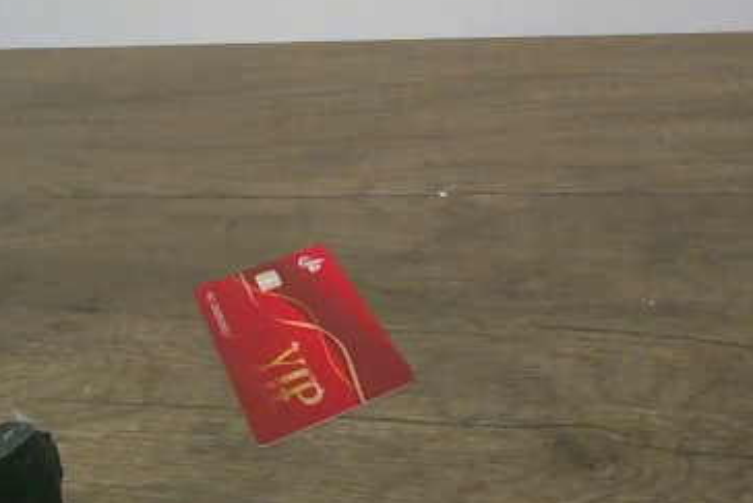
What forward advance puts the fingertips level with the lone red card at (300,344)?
Approximately 15.8 centimeters.
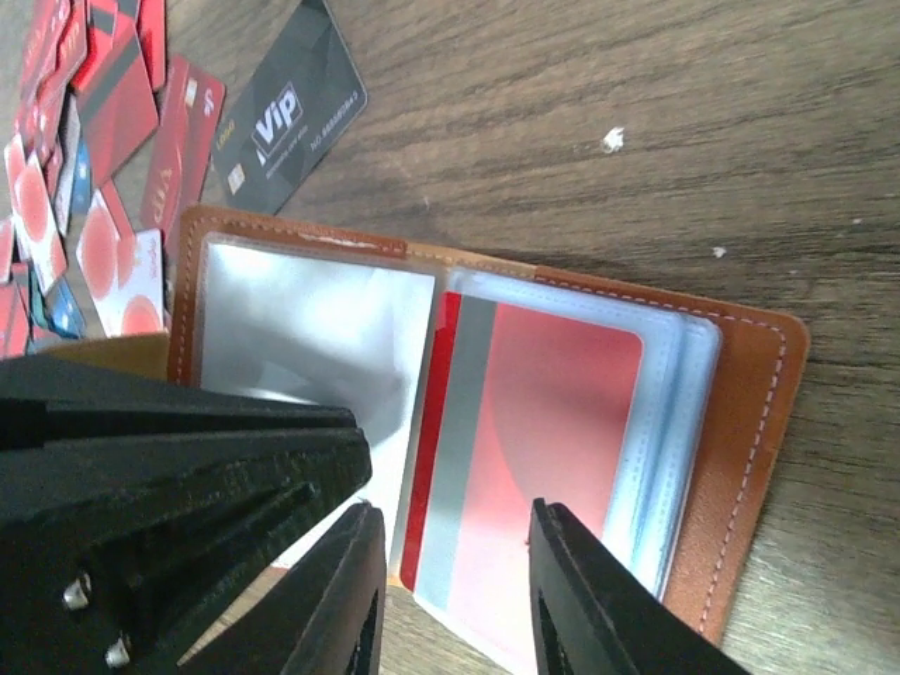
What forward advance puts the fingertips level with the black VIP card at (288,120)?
Approximately 14.3 centimeters.
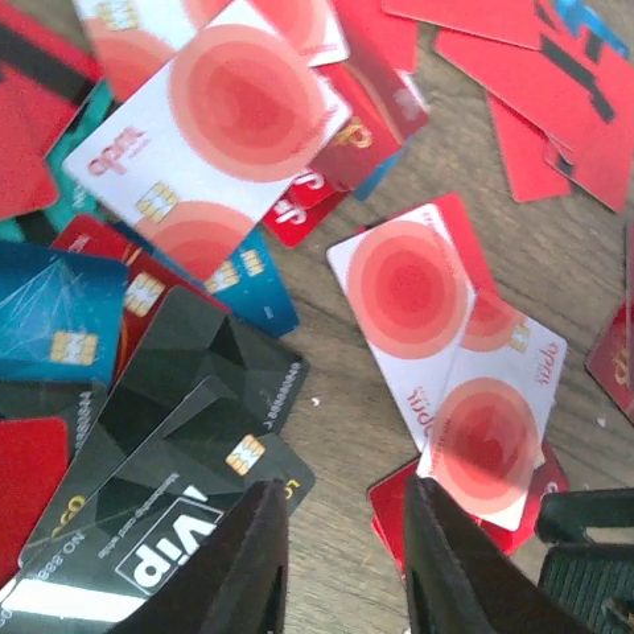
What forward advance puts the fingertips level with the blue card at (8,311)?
Approximately 5.5 centimeters.
